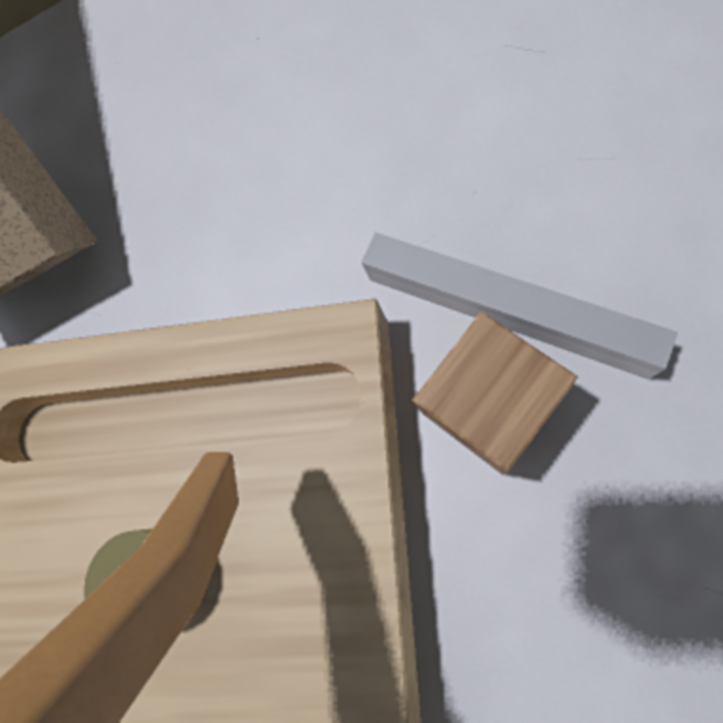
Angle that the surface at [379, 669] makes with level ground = 0°
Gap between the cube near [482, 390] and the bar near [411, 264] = 5 millimetres
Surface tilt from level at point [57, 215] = 90°
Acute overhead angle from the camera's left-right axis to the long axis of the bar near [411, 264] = 24°
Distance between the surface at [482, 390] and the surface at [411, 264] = 40 millimetres
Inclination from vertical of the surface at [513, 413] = 90°
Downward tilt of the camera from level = 72°
